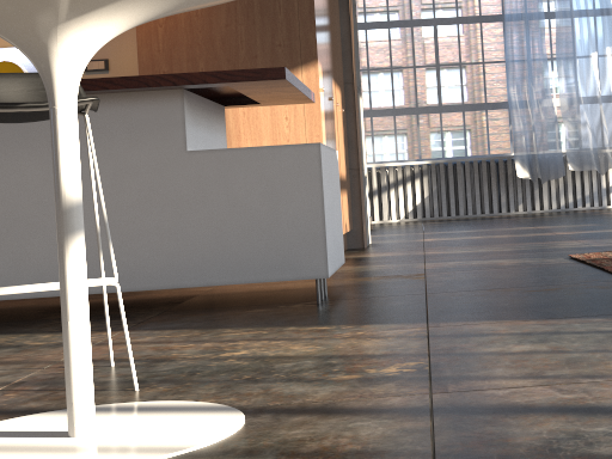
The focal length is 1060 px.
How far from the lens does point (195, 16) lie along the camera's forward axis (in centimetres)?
649

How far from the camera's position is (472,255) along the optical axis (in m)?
6.75

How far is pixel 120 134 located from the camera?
4414mm

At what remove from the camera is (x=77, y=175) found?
215cm

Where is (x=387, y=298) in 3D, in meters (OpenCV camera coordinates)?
(0.34, 0.29, 4.42)

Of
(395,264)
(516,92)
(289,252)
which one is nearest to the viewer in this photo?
(289,252)

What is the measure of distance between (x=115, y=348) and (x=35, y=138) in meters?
1.29

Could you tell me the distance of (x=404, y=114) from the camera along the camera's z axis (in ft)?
51.1

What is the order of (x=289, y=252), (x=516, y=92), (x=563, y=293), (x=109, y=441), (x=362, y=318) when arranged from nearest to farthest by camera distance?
1. (x=109, y=441)
2. (x=362, y=318)
3. (x=563, y=293)
4. (x=289, y=252)
5. (x=516, y=92)

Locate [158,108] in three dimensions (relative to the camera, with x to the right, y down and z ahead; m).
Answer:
(-0.59, -0.49, 4.39)

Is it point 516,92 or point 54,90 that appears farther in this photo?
point 516,92

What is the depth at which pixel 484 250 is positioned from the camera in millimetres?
7162

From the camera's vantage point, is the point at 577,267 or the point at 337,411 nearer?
the point at 337,411

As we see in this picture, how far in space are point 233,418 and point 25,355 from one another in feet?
5.00

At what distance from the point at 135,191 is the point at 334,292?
3.40 feet

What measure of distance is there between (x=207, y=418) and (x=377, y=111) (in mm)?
13633

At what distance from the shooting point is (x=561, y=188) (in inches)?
593

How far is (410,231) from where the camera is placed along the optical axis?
11506 mm

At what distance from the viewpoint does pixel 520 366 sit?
2527mm

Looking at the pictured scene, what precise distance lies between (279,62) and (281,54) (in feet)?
0.17

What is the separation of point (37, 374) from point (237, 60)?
3684 millimetres

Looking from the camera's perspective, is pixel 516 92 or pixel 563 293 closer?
pixel 563 293

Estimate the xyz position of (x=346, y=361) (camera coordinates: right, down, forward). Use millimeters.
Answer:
(108, 349, 2836)
